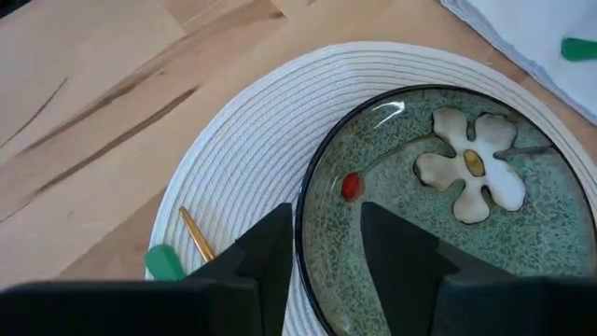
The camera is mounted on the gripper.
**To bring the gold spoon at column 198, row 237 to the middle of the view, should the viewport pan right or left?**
left

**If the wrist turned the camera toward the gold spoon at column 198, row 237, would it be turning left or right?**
left

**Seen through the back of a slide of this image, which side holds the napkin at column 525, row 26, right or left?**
left

